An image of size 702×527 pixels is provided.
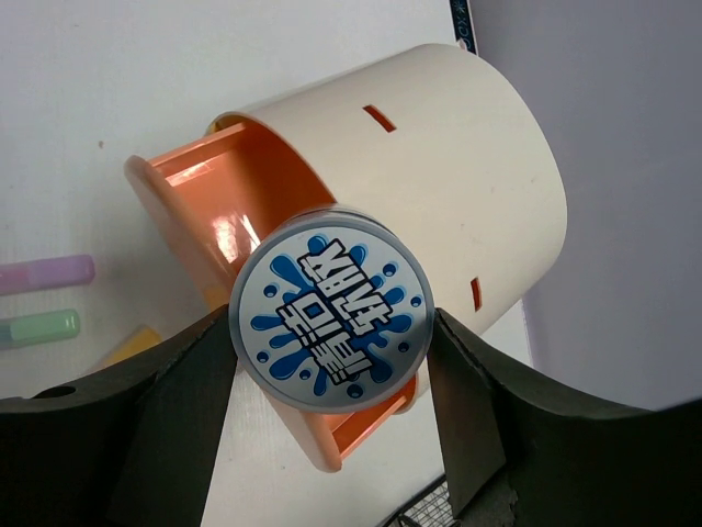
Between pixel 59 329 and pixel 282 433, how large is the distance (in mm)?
220

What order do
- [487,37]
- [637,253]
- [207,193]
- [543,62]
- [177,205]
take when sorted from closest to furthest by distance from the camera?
1. [177,205]
2. [207,193]
3. [637,253]
4. [543,62]
5. [487,37]

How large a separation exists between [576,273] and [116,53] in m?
0.56

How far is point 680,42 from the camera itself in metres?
0.41

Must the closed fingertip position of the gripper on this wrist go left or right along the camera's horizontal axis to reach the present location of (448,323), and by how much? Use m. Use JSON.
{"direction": "right", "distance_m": 0.035}

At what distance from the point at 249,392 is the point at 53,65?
351 mm

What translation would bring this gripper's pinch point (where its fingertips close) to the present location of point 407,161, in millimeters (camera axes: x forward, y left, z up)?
(77, -36, 73)

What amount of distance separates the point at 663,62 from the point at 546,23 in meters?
0.17

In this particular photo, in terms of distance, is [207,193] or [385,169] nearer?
[385,169]

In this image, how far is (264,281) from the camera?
5.05 inches

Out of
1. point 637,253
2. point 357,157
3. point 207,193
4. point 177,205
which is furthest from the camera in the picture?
point 637,253

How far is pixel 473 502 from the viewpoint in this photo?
92 mm

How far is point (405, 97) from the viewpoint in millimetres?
244

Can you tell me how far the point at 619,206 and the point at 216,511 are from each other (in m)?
0.52

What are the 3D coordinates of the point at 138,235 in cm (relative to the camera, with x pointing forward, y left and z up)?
(39.6, 19.7, 3.2)

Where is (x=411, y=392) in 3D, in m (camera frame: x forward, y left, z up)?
(0.248, -0.035, -0.071)

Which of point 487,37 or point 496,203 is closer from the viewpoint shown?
point 496,203

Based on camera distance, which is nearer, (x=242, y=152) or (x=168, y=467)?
(x=168, y=467)

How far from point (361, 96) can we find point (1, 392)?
357 mm

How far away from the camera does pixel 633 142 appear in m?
0.46

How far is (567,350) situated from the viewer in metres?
0.55

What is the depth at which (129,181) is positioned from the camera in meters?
0.23

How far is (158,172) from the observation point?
0.20 m

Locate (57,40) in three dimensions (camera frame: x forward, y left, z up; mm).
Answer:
(389, 269, 210)

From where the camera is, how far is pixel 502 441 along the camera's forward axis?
7.5 centimetres

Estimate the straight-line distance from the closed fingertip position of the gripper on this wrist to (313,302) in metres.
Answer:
0.02

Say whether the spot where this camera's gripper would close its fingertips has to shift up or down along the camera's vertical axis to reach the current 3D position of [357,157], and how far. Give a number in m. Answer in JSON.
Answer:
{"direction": "up", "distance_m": 0.073}
